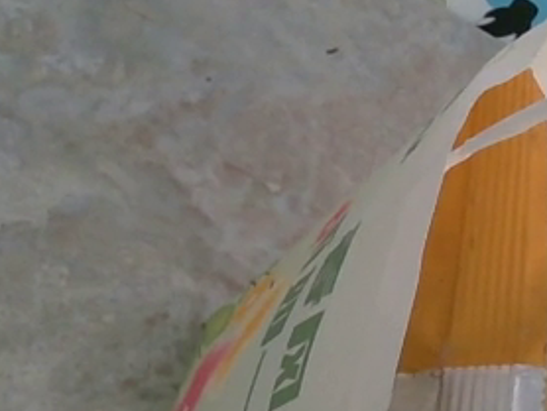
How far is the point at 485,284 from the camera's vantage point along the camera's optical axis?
12.9 centimetres

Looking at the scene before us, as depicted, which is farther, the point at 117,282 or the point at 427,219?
the point at 117,282

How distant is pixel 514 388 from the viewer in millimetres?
117

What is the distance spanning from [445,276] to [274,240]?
0.937 feet

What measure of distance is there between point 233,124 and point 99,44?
0.08 meters

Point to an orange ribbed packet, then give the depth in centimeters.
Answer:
(475, 295), 12.8 centimeters

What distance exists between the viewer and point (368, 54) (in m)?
0.52

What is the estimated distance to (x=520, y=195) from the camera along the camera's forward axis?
5.44 inches

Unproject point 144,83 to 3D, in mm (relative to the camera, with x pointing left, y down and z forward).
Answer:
(67, -64, 429)

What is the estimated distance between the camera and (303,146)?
0.46 metres

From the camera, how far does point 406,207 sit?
122 millimetres

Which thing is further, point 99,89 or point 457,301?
point 99,89

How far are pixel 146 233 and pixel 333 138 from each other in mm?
138

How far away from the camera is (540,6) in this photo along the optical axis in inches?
23.27

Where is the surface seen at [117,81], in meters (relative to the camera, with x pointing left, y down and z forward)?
(0.080, -0.063, 0.421)

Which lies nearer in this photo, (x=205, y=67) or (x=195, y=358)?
(x=195, y=358)

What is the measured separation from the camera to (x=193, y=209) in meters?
0.41

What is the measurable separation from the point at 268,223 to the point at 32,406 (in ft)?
0.50
